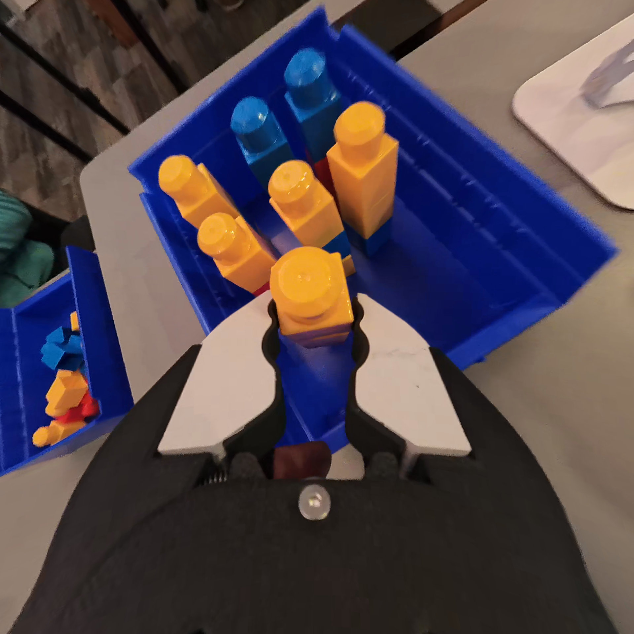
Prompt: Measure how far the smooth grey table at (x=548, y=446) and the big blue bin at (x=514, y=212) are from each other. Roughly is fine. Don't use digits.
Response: One hundred seventy-seven millimetres

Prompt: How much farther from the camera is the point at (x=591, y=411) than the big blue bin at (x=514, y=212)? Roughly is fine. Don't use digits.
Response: Thirty-two millimetres

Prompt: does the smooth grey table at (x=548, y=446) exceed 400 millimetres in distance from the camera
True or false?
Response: False

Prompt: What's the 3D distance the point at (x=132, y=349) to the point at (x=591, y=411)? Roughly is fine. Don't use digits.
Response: Four hundred forty-nine millimetres

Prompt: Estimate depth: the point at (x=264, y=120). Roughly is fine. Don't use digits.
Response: One hundred sixty-eight millimetres

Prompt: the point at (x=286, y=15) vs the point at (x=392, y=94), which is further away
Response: The point at (x=286, y=15)

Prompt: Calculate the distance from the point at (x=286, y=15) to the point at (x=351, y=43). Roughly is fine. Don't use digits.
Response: One thousand nine hundred seventy-five millimetres

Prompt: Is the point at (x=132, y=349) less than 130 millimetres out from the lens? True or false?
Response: False

